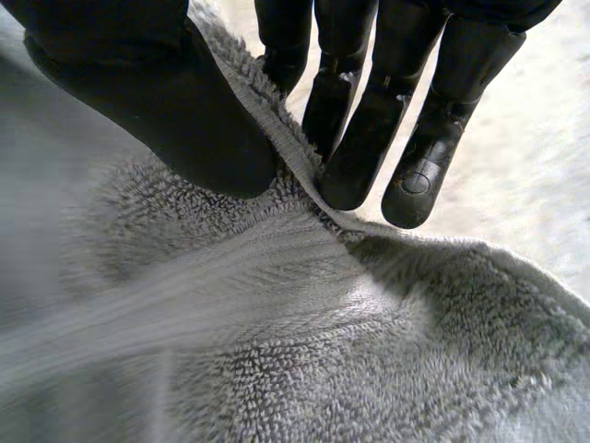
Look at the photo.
> What's the distance to point (573, 26) from the camera position, in centimeters? Roughly is fine. Digits only.
67
> For this image, is point (567, 220) less than 40 cm away from the camera? Write 1 for yes and 0 for no.
0
> How far would I have to move to get from point (572, 172) to point (519, 194) in a straight line, in centimeters? Roughly is fine. Digits only.
10
> Point (547, 157) — depth, in centimeters? Roughly is fine. Digits only.
60
> Let me check the distance from point (547, 157) to point (437, 221). [centimeters] Roughly is fine. Digits only.
22
